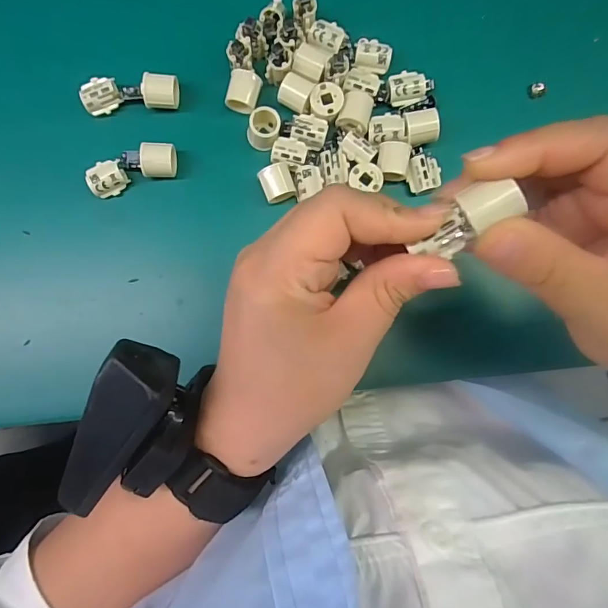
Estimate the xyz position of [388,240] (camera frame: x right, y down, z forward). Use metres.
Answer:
(0.030, -0.022, 0.156)

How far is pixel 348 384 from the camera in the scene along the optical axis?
0.566ft

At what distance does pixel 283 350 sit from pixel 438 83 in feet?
0.882

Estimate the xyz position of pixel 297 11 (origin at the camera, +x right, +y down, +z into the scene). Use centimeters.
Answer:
(-0.5, -17.5, 26.5)

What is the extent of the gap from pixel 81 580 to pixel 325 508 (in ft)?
0.441

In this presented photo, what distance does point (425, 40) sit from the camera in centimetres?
32.9

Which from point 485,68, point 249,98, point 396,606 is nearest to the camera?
point 396,606

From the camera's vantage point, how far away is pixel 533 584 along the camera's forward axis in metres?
0.149

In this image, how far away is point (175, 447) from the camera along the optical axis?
0.165 metres

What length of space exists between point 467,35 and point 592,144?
0.223 m

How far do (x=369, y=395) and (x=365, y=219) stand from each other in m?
0.172

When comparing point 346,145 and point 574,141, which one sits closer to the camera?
point 574,141

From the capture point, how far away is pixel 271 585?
0.144 metres

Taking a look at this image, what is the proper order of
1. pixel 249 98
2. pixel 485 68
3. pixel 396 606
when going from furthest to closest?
pixel 485 68 > pixel 249 98 > pixel 396 606

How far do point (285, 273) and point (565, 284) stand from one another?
0.099 metres

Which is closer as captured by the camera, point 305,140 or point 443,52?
point 305,140

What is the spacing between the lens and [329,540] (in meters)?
0.151

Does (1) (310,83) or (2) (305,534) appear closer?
(2) (305,534)

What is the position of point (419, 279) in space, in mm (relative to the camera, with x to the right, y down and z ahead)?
(43, -9, 165)

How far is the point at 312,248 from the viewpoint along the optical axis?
0.148 meters

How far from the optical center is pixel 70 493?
0.558 feet

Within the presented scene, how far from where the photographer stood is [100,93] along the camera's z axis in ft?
0.874
